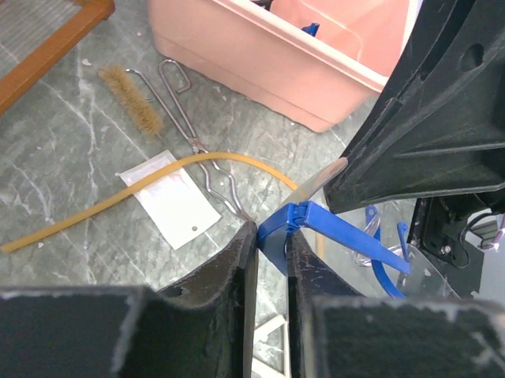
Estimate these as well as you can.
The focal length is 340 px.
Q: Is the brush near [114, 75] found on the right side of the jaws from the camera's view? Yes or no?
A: no
